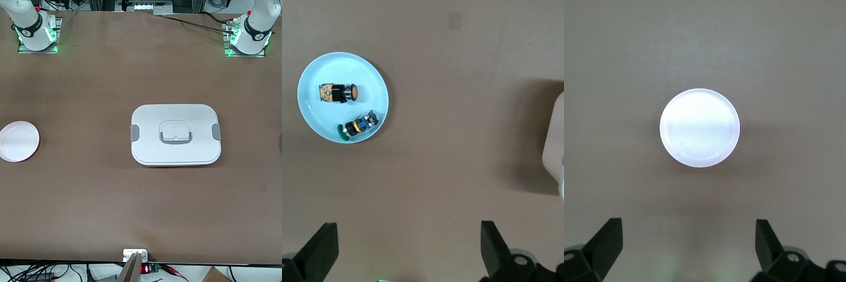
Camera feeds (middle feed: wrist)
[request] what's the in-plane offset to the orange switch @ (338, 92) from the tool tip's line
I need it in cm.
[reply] left: 16.1cm and up: 11.6cm
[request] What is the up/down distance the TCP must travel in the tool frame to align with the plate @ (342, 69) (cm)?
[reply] up: 16.4cm
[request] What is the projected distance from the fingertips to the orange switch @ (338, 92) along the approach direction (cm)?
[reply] approx. 32.0cm
